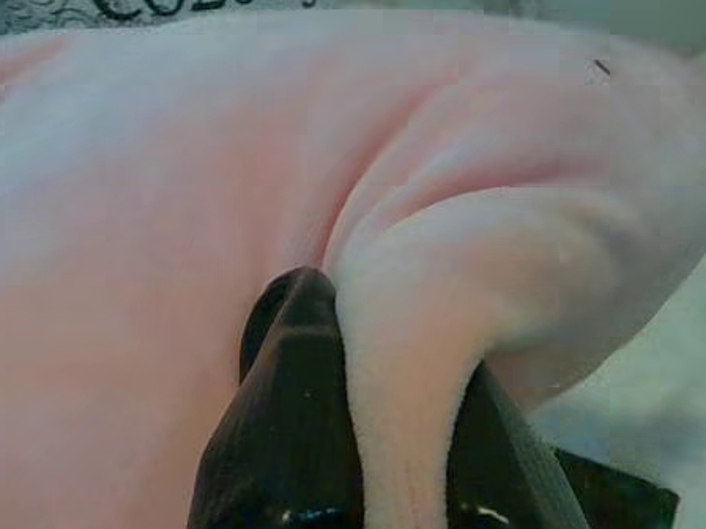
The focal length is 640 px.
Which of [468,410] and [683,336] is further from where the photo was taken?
[683,336]

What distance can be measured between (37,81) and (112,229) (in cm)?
7.4

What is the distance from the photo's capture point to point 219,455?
0.203ft

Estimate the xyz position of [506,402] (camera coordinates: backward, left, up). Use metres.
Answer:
(-0.067, -0.016, -0.014)

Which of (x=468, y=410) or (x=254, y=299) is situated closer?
(x=468, y=410)

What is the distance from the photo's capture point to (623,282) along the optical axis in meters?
0.107

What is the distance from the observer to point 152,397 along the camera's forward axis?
0.089 meters

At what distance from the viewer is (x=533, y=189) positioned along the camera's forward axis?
105 millimetres

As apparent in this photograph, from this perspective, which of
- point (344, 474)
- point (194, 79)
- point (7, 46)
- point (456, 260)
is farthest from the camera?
point (7, 46)

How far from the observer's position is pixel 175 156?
0.419 feet

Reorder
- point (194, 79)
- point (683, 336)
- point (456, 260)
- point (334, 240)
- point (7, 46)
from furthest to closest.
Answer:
point (683, 336), point (7, 46), point (194, 79), point (334, 240), point (456, 260)

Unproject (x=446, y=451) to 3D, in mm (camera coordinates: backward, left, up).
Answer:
(-60, -9, -17)

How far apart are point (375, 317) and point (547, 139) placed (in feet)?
0.189

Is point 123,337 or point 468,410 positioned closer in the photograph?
point 468,410

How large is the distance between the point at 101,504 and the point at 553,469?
53 millimetres

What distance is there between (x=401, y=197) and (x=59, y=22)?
42.3cm

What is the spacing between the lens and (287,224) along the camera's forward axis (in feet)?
0.377

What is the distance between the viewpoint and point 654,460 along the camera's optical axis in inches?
14.64

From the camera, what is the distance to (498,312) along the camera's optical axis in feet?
0.257

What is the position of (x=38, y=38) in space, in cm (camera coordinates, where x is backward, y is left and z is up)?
(-17.8, 9.1, 6.5)

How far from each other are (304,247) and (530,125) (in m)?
0.045

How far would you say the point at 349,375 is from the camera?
0.217 feet
